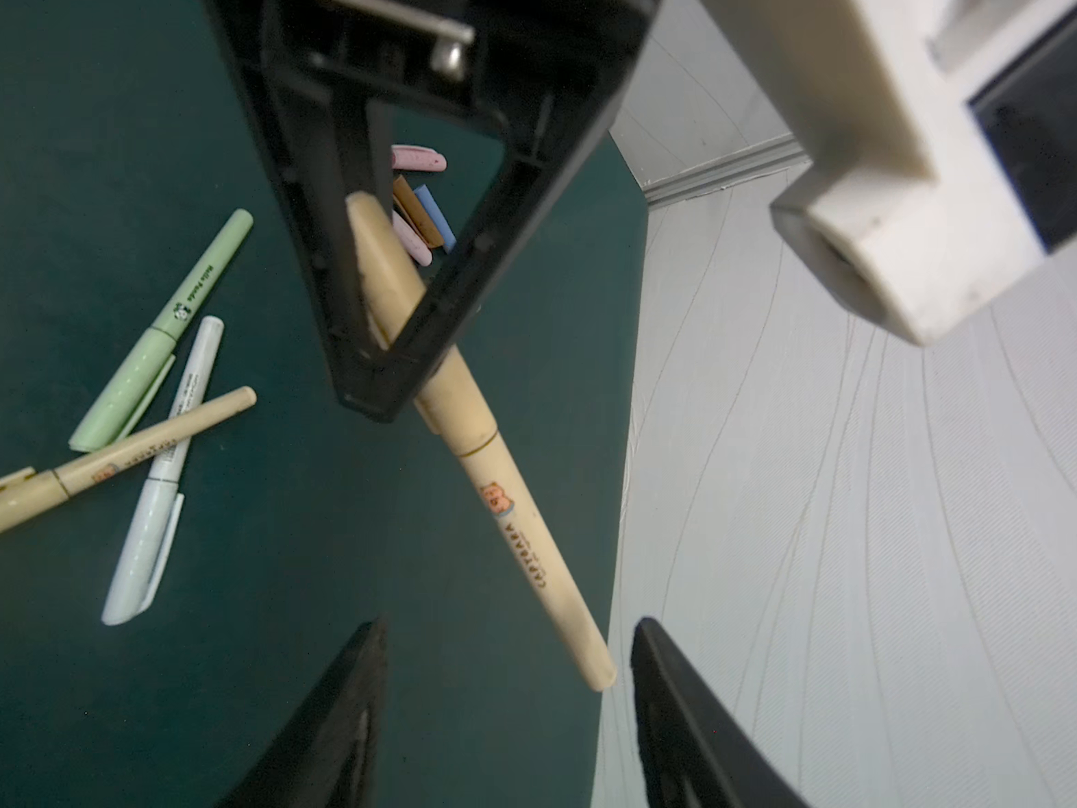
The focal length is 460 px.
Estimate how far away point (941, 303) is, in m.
0.07
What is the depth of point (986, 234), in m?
0.07
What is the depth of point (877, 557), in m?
0.46
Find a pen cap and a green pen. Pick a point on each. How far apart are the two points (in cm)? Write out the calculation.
Pen cap: at (178, 312), depth ≈ 22.5 cm
Green pen: at (123, 401), depth ≈ 20.6 cm
Difference in the image plane ≈ 4.1 cm
Depth difference = 22.5 - 20.6 = 1.9 cm
Total distance = sqrt(difference in the image plane^2 + depth difference^2) = sqrt(4.1^2 + 1.9^2) = 4.5 cm
